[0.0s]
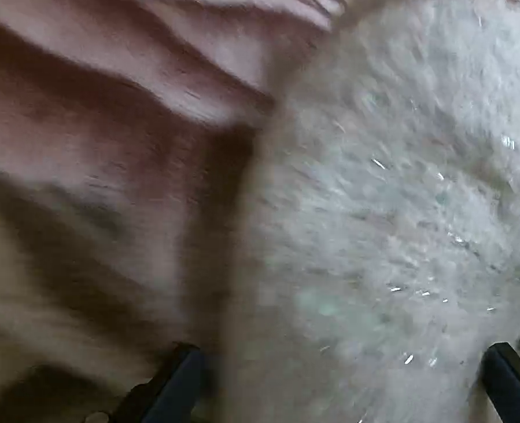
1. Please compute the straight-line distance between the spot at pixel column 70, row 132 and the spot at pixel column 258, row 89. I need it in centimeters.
About 7.7 centimetres, straight-line.
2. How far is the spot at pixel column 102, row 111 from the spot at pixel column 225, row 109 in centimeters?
Close to 4.8 centimetres.
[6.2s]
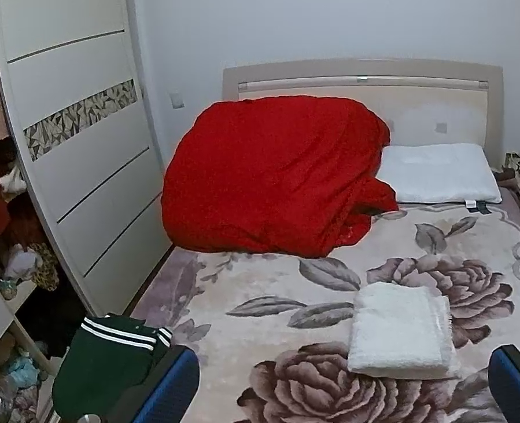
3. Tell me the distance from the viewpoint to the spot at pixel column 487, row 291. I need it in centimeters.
It's about 88.7 centimetres away.
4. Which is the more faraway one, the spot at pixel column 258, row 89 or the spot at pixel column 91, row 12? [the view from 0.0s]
Looks like the spot at pixel column 258, row 89.
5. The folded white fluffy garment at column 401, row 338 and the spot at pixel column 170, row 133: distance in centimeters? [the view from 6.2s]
Estimated: 180.3 centimetres.
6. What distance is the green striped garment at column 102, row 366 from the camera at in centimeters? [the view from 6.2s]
About 79.7 centimetres from the camera.
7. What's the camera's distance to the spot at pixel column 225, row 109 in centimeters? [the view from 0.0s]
Somewhere near 13.5 centimetres.
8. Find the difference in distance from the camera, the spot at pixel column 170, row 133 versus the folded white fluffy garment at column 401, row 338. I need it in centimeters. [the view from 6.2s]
Depth difference is 136.7 centimetres.
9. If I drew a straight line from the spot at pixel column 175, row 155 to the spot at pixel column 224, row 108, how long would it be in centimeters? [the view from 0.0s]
They're about 2.8 centimetres apart.
